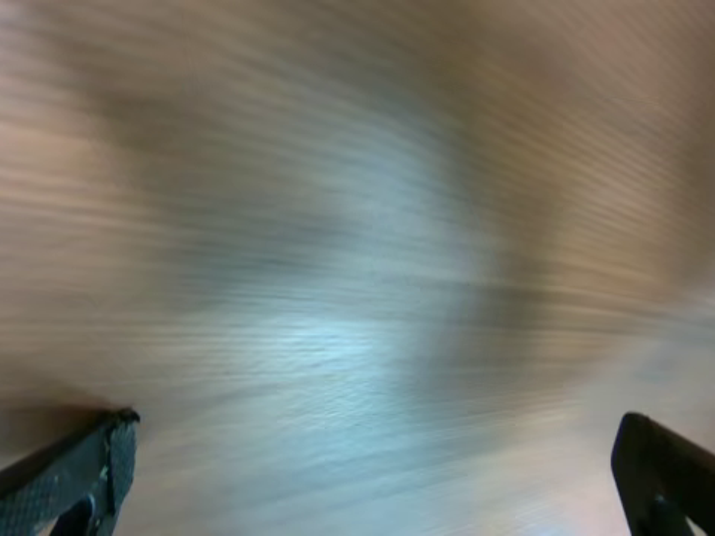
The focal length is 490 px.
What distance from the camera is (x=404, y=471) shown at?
0.564 ft

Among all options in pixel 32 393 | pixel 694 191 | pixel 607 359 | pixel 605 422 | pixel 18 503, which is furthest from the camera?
pixel 605 422

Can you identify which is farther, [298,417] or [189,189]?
[298,417]

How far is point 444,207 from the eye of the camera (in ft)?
0.374

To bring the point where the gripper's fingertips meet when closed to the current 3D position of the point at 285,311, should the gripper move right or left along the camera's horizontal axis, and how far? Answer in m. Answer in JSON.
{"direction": "left", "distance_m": 0.018}

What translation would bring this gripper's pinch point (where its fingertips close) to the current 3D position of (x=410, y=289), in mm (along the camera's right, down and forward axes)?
(11, -28, 28)

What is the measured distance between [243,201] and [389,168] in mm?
31

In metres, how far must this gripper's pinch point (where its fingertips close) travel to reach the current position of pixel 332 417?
0.042

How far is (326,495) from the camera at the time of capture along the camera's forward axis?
0.155 metres

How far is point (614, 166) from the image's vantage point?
0.138 meters

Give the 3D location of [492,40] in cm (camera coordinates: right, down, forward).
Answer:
(2.7, -4.6, 9.7)

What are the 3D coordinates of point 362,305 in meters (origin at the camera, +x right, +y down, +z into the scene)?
(0.001, 0.009, 0.118)

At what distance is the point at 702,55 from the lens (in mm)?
132

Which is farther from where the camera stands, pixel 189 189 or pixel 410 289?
pixel 410 289

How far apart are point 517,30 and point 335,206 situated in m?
0.052

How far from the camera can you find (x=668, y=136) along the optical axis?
0.144 m

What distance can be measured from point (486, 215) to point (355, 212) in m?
0.039

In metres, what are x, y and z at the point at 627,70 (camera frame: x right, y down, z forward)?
(0.069, -0.051, 0.121)

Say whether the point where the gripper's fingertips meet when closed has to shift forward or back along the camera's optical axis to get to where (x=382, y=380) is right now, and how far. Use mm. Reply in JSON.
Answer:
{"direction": "forward", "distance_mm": 42}

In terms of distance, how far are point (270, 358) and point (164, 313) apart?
0.028 metres

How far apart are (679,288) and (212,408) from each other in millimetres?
204

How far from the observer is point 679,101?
0.452 feet

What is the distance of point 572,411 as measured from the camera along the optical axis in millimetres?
223

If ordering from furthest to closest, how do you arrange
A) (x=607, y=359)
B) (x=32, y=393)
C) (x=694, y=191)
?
1. (x=607, y=359)
2. (x=694, y=191)
3. (x=32, y=393)

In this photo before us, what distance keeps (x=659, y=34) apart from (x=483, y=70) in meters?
0.057

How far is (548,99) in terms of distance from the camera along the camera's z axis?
0.369 feet

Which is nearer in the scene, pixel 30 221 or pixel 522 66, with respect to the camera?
pixel 30 221
